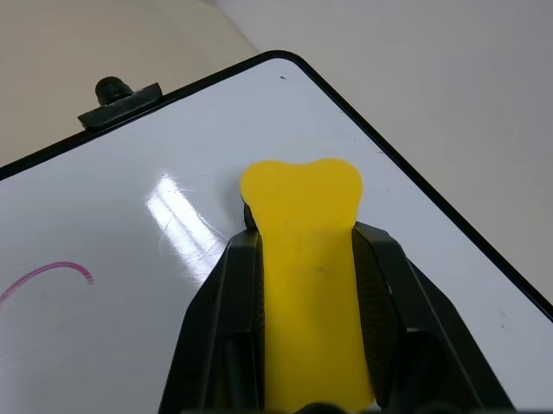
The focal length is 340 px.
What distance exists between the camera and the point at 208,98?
5.23 inches

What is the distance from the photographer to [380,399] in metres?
0.072

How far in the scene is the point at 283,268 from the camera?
0.090 m

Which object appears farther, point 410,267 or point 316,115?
point 316,115

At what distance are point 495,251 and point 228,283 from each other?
0.305ft

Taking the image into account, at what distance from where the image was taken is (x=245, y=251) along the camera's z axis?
8.1 cm

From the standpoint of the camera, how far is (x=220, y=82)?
0.447ft

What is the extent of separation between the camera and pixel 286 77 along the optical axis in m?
0.140

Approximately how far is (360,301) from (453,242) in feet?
0.162

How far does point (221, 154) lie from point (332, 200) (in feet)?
0.156

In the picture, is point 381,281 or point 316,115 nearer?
point 381,281

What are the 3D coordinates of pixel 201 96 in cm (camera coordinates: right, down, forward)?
(-2.9, -4.3, 13.3)

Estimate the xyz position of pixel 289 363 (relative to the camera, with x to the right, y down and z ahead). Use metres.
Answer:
(0.003, 0.037, 0.080)

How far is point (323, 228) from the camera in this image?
96mm

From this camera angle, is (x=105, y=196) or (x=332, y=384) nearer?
(x=332, y=384)

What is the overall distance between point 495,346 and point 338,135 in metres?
0.085

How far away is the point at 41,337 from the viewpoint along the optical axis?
94 millimetres
